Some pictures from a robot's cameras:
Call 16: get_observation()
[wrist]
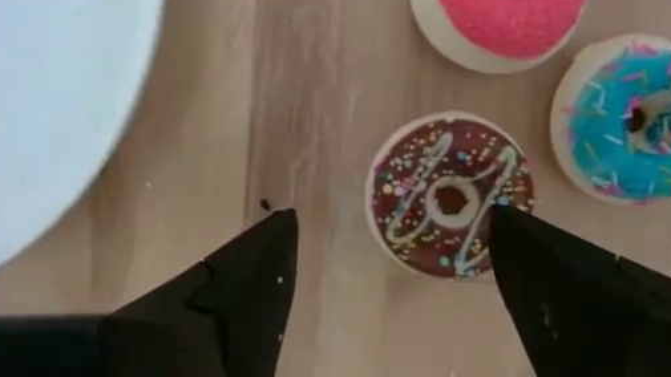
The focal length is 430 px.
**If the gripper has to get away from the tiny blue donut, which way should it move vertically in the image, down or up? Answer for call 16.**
Down.

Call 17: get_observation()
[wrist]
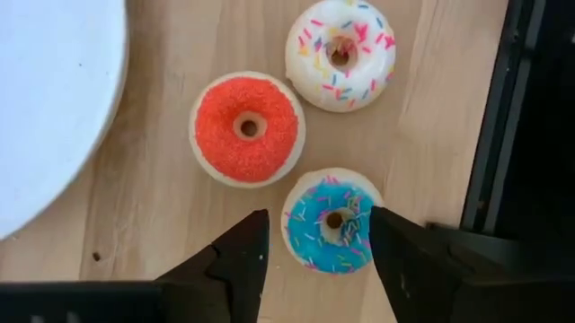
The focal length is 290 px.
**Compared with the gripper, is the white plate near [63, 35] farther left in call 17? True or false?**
True.

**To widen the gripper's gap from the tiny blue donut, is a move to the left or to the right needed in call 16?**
Left.

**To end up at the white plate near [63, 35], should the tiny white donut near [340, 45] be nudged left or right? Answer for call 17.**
Left.

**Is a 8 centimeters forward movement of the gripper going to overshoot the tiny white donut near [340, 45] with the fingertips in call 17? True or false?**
True.

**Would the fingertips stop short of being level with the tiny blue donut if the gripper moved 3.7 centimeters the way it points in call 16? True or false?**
False.

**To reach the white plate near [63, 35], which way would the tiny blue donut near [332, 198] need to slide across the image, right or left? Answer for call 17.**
Left.

